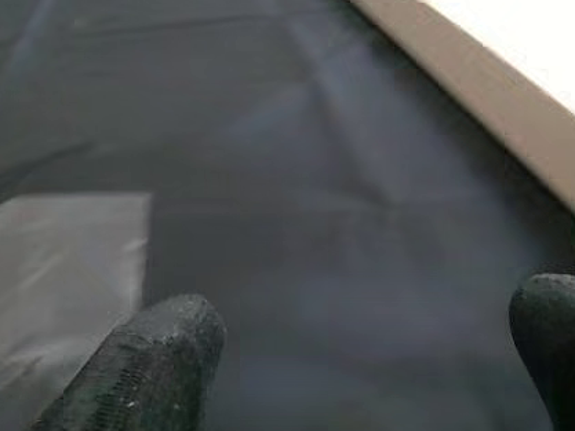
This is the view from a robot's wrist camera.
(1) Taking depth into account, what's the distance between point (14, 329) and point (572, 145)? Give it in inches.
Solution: 7.4 in
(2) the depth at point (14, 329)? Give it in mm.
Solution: 179 mm
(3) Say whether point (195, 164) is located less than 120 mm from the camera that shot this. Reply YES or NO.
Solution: NO
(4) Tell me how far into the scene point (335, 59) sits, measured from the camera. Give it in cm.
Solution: 32.3 cm
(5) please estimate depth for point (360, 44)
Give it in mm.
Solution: 336 mm
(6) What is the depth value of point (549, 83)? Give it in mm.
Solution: 194 mm
